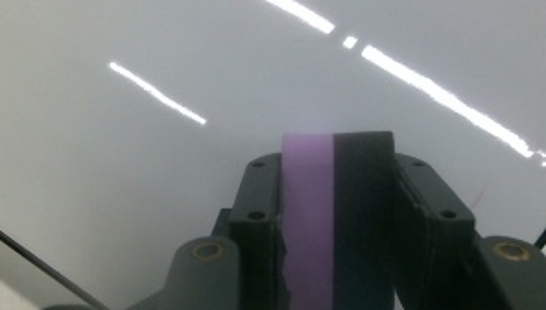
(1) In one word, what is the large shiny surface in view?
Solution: Whiteboard
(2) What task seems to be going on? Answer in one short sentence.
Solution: The robot seems to be wiping a whiteboard clean.
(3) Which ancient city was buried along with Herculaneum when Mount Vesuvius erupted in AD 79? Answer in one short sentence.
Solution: Pompeii was buried along with Herculaneum.
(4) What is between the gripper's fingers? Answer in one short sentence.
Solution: A purple and black eraser is between the gripper's fingers.
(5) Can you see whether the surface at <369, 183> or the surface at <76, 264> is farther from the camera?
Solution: That would be the surface at <76, 264>.
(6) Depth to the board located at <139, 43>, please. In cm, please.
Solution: The camera is 14.9 cm from the board located at <139, 43>.
